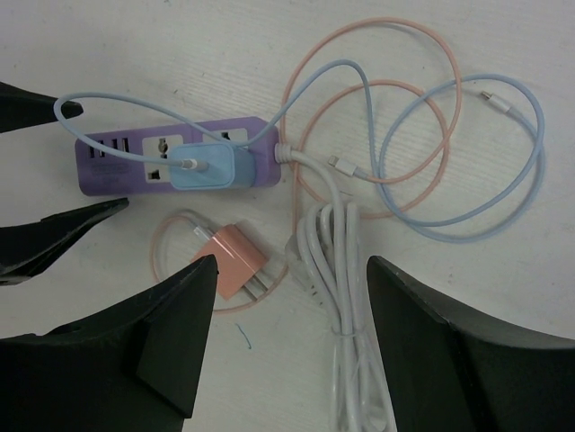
Which half of the frame is the worse place to drop a tool that must not touch the purple plastic socket strip, left or right?

left

After a left-right flip of the picture, where would the purple plastic socket strip sit relative to the light blue plug: left or right?

right

